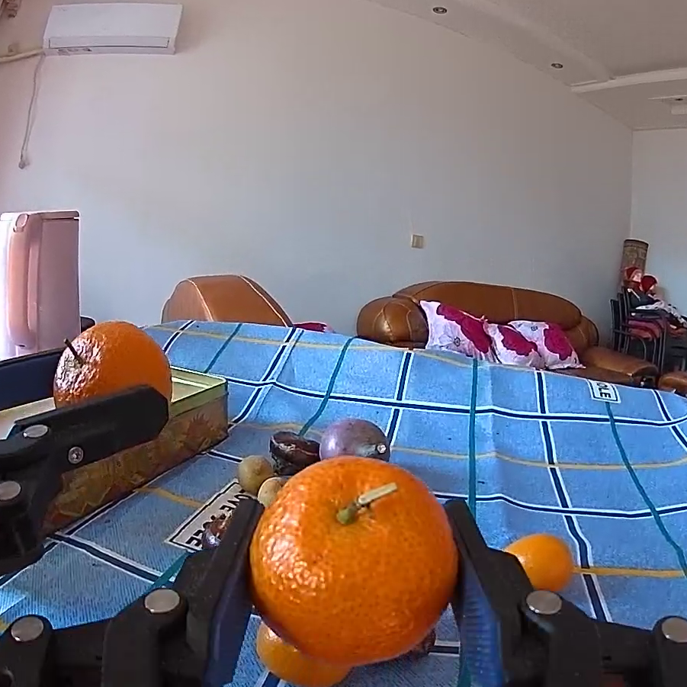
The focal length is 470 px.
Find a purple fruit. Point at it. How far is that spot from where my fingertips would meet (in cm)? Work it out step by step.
Where the fingertips would meet: at (352, 519), depth ~ 12.9 cm
Purple fruit: at (357, 438), depth ~ 33.2 cm
Forward = object depth - fingertip depth = 33.2 - 12.9 = 20.3 cm
Right of the fingertips ~ 0.6 cm
Down from the fingertips ~ -0.3 cm
Distance = sqrt(forward**2 + right**2 + down**2) = sqrt(20.3**2 + 0.6**2 + (-0.3)**2) = 20.3 cm
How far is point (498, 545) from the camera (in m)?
0.269
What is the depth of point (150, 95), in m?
2.078
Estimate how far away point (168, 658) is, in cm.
6.1
